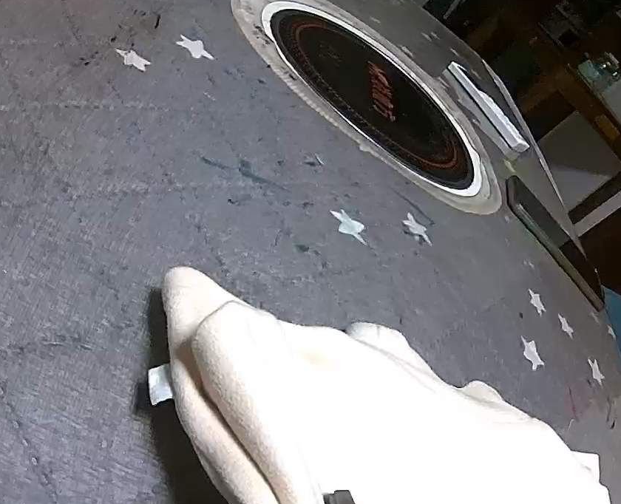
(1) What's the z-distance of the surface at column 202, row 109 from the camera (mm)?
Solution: 289 mm, roughly.
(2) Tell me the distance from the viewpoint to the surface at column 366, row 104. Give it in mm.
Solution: It's 456 mm away.
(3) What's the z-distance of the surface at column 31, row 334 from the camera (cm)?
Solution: Roughly 15.3 cm from the viewpoint.
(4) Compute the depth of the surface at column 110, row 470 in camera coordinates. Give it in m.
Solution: That's 0.142 m.
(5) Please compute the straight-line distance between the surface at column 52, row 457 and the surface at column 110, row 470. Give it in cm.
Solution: Roughly 1.8 cm.
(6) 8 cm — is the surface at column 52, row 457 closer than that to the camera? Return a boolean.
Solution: false
